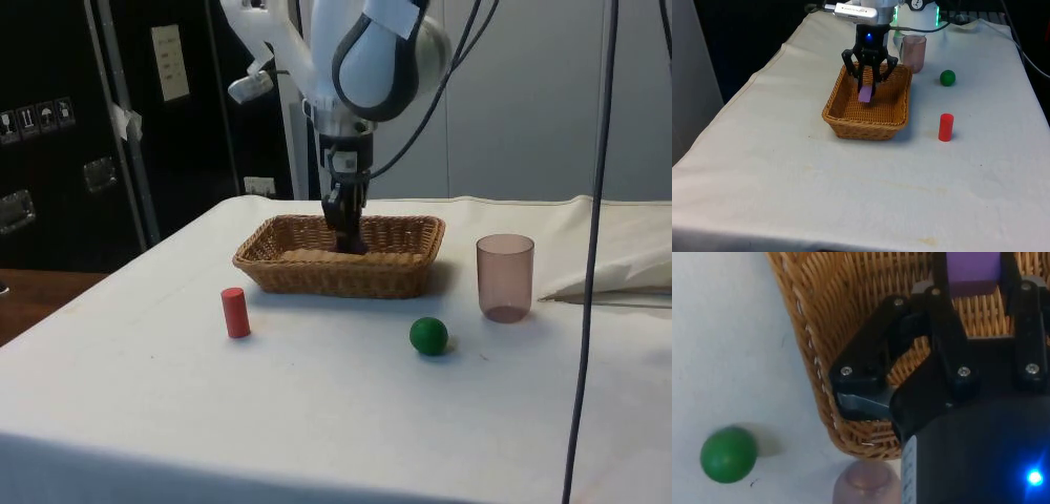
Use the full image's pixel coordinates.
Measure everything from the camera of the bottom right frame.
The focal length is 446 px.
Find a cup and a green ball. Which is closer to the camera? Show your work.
Cup: at (868, 483), depth ≈ 41.9 cm
Green ball: at (727, 454), depth ≈ 36.1 cm
Comparison: 36.1 < 41.9
Answer: green ball
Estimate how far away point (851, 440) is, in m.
0.320
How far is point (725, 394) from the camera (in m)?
0.365
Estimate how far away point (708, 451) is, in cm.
36.2
